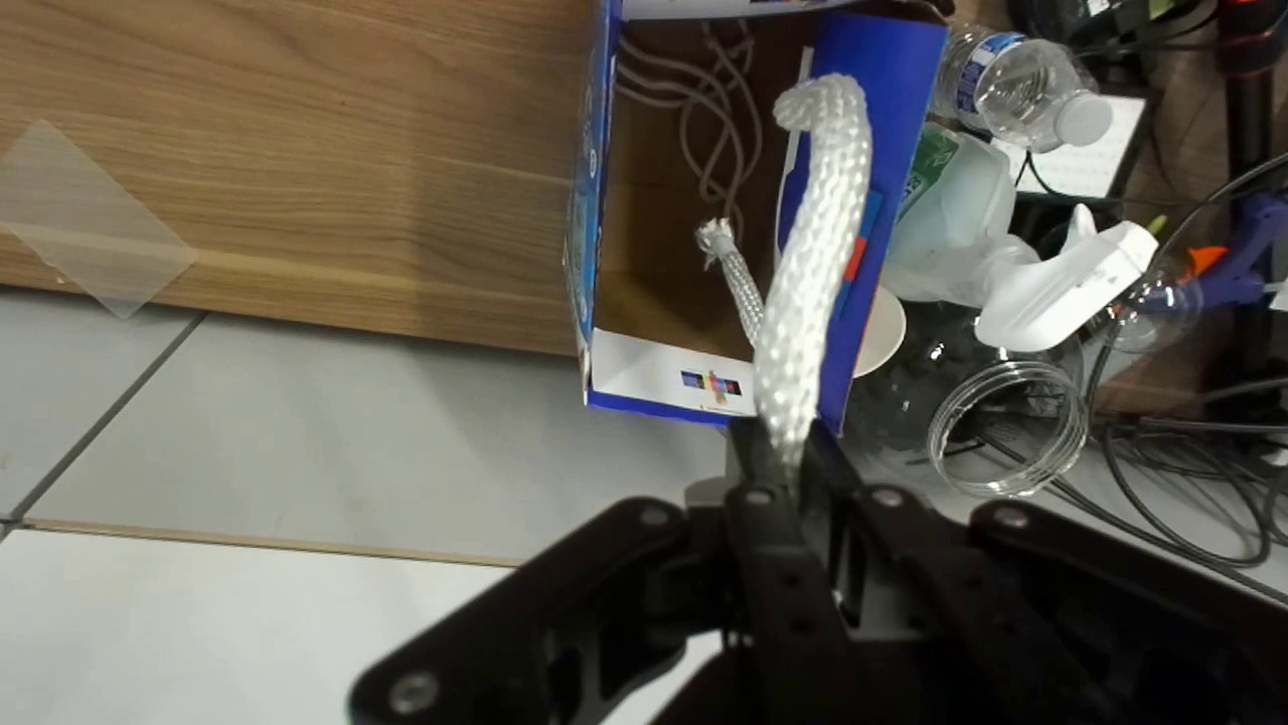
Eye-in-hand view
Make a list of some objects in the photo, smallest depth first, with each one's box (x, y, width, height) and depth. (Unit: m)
1. clear plastic bottle: [932, 24, 180, 129], 0.461 m
2. white spray bottle: [881, 124, 276, 228], 0.497 m
3. blue cardboard box: [565, 0, 382, 427], 0.547 m
4. clear tape piece: [0, 121, 197, 198], 0.553 m
5. clear plastic jar: [846, 303, 243, 194], 0.666 m
6. black cable: [1122, 430, 103, 50], 0.776 m

